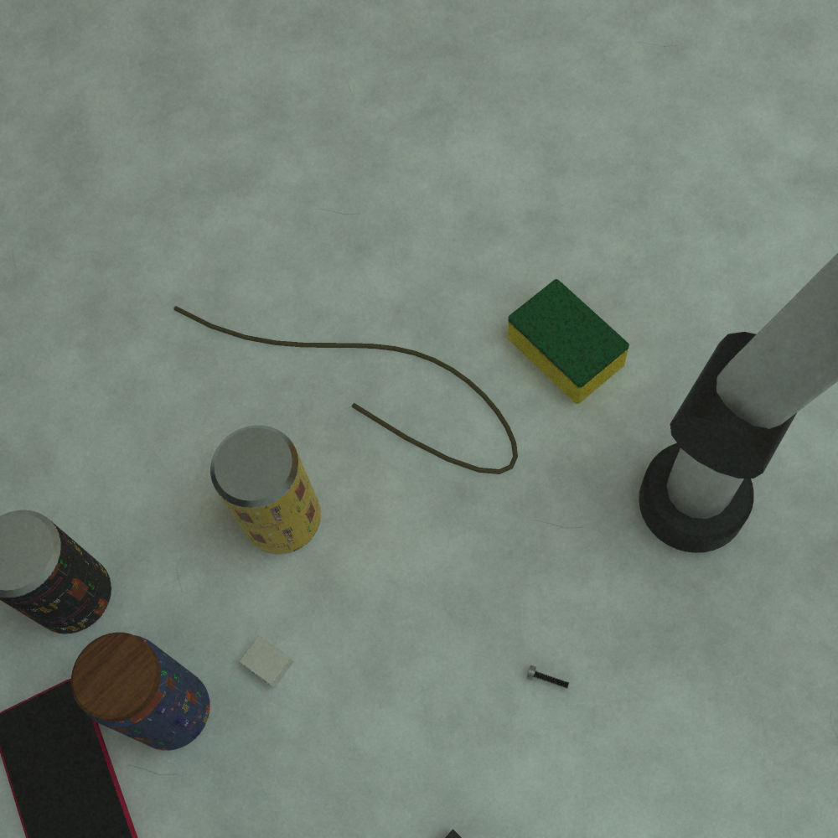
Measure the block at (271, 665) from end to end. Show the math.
Actual size ≈ 3.4 cm
Opposite edges: (249, 649), (283, 674)
Size in the image = √((283 − 249)² + (674 − 649)²) = 42 px
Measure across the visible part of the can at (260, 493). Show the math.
Actual size ≈ 6.3 cm
Opposite edges: (229, 509), (305, 471)
Size in the image = √((305 − 229)² + (509 − 471)²) = 85 px
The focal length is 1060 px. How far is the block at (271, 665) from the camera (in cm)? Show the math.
Depth = focal length × actual size ÷ size in the image = 1060 × 3.4 ÷ 42 = 85.8 cm
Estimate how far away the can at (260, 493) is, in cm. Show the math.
Depth = focal length × actual size ÷ size in the image = 1060 × 6.3 ÷ 85 = 78.6 cm
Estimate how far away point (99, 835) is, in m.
0.789
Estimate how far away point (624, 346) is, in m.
0.896
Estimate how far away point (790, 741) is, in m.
0.794
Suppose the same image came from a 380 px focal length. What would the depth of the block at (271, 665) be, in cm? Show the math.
Depth = focal length × actual size ÷ size in the image = 380 × 3.4 ÷ 42 = 30.8 cm
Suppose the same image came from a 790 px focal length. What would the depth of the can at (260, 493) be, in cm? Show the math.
Depth = focal length × actual size ÷ size in the image = 790 × 6.3 ÷ 85 = 58.6 cm
